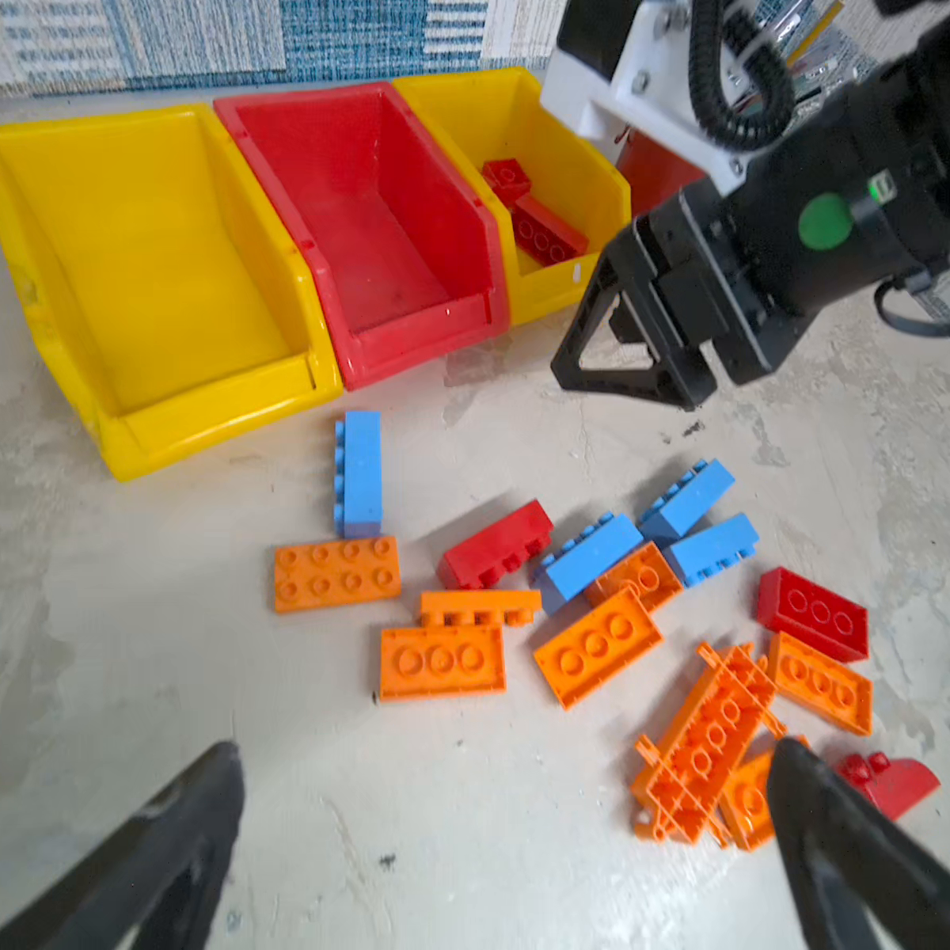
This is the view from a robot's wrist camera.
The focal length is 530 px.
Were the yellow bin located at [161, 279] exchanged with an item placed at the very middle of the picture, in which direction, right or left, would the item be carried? left
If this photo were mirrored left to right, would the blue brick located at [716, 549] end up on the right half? no
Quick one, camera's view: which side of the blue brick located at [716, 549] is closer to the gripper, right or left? left
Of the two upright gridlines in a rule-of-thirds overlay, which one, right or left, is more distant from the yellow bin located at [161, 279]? right
